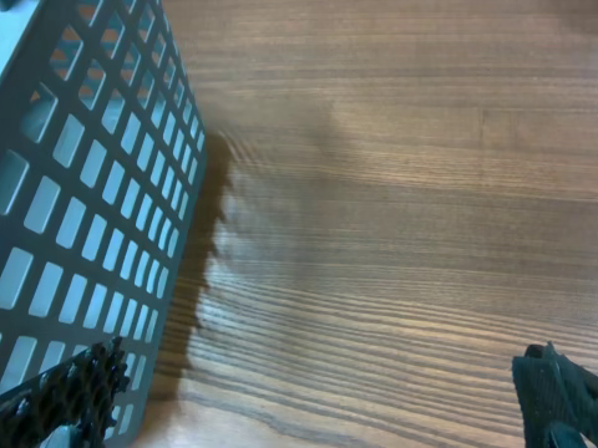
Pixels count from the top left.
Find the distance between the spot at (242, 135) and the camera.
~46.0 centimetres
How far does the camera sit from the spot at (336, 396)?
~34.4 centimetres
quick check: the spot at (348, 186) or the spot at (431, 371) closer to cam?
the spot at (431, 371)
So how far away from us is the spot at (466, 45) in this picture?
~46.7 centimetres
